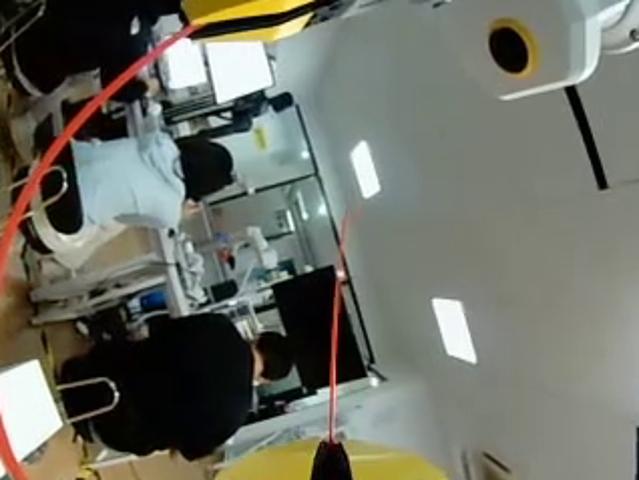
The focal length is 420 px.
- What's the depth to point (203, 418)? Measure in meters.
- Approximately 1.128 m.
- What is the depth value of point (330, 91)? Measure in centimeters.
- Close to 530.9 cm.
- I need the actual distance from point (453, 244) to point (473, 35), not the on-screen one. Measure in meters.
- It's about 3.273 m.
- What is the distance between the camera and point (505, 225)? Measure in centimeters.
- Looks like 252.5 cm.
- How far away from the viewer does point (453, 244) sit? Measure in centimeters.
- That's 329.0 cm.
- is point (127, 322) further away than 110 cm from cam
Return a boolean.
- true
